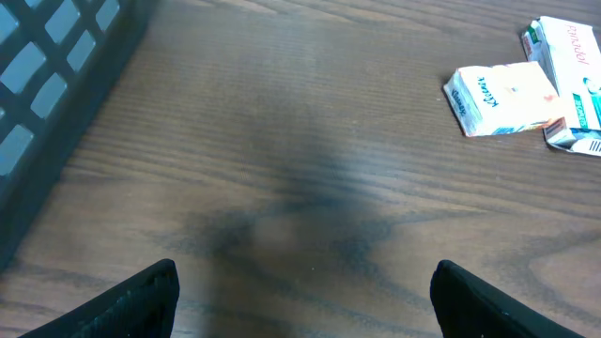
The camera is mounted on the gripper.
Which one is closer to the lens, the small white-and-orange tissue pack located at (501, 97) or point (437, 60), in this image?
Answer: small white-and-orange tissue pack located at (501, 97)
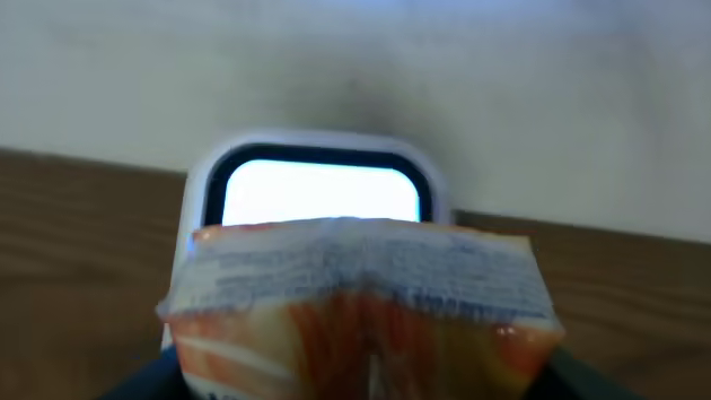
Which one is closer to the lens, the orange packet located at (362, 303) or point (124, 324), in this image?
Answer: orange packet located at (362, 303)
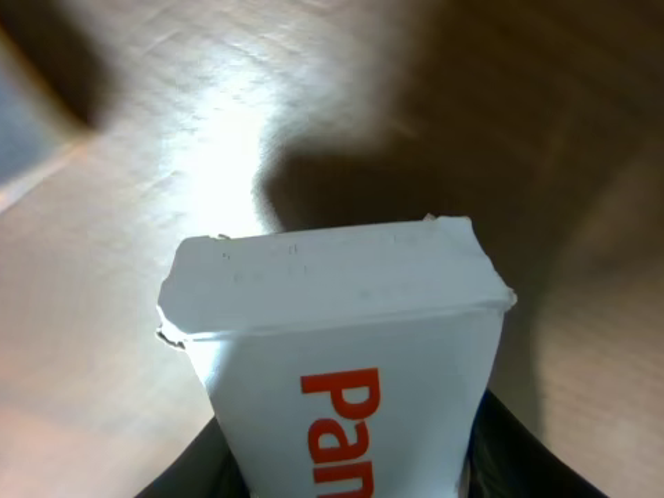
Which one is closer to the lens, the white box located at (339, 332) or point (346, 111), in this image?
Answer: white box located at (339, 332)
